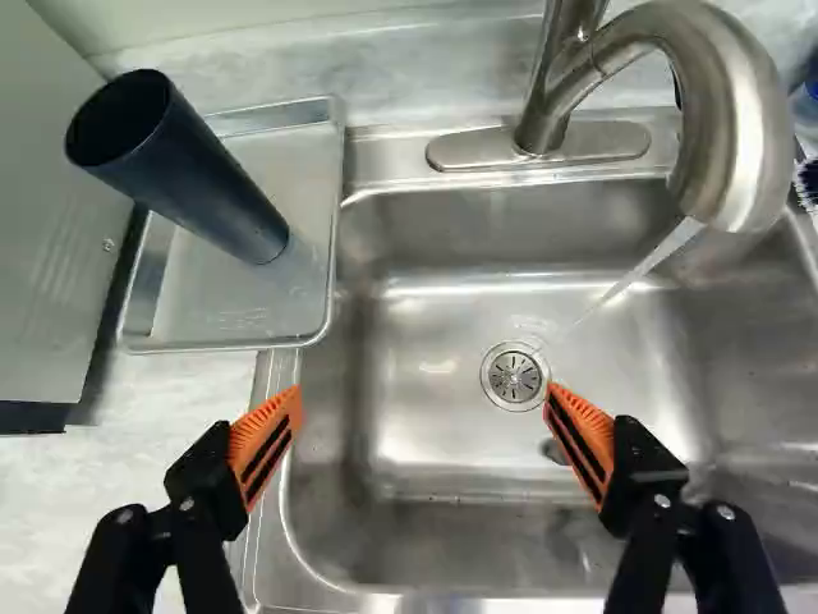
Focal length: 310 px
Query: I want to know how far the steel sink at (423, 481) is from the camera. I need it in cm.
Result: 44.9 cm
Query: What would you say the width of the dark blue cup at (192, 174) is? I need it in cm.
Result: 7.8 cm
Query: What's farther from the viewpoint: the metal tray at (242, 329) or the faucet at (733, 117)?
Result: the metal tray
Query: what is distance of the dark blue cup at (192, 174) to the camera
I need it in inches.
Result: 9.0 in
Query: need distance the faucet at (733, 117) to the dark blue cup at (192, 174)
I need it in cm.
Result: 32.3 cm
